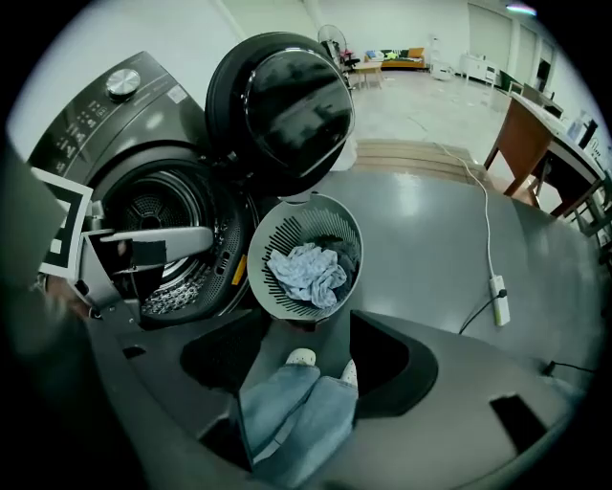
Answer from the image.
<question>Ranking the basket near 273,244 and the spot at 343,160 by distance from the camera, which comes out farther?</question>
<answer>The spot at 343,160 is the farther one.</answer>
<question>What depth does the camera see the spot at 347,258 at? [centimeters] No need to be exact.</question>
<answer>Roughly 47 centimeters.</answer>
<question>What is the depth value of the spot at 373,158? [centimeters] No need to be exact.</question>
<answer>Close to 87 centimeters.</answer>
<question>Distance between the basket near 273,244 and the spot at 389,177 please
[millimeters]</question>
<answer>Close to 674 millimeters.</answer>
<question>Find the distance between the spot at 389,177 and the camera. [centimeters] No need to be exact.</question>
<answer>It's 66 centimeters away.</answer>
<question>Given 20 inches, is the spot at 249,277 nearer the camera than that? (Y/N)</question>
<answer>Y</answer>
